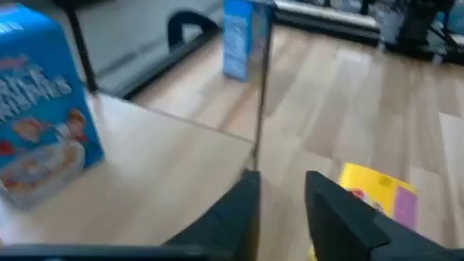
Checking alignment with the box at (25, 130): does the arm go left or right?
Left.
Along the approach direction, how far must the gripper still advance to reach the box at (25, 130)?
3.6 inches.
